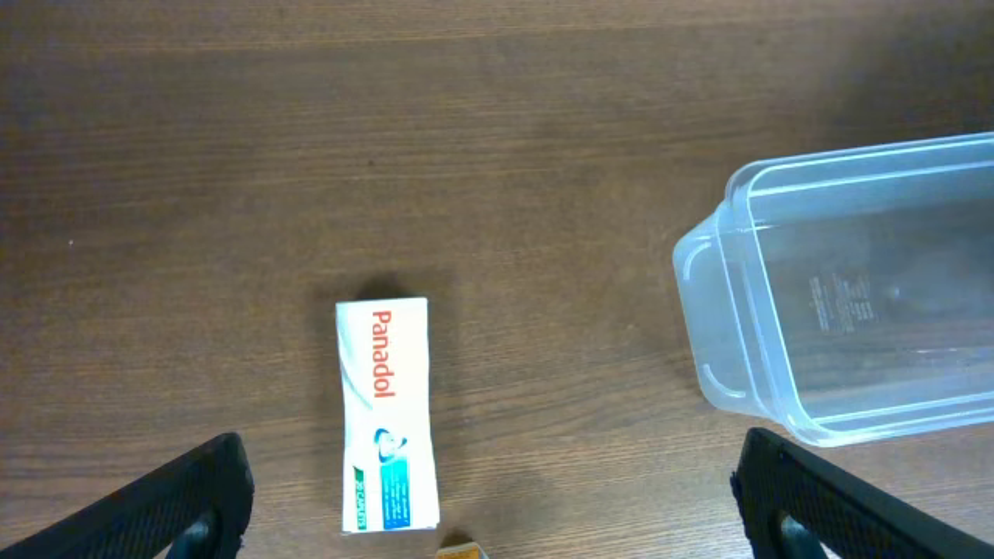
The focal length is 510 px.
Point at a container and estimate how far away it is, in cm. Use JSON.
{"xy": [833, 264], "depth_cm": 33.7}
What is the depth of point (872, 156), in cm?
24.6
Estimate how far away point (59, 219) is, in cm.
30.7
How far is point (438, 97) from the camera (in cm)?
34.4
